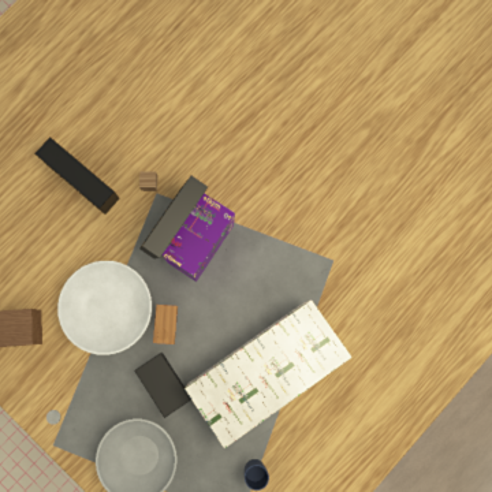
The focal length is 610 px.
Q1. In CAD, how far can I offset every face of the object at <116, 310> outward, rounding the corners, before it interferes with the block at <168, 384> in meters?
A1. 0.03 m

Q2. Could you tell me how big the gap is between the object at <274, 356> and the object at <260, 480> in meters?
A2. 0.05 m

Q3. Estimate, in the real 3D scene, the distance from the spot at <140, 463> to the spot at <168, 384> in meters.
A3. 0.13 m

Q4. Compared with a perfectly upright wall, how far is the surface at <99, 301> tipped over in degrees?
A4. 90°

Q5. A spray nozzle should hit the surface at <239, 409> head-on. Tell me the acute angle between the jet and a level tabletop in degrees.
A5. 90°

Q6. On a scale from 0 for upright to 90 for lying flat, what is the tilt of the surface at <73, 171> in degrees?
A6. 89°

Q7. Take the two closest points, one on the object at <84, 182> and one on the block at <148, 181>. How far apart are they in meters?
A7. 0.04 m

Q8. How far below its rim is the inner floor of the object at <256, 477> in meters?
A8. 0.04 m

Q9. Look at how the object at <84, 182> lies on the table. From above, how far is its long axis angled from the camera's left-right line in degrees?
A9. 40°

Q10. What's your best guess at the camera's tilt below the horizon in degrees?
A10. 81°

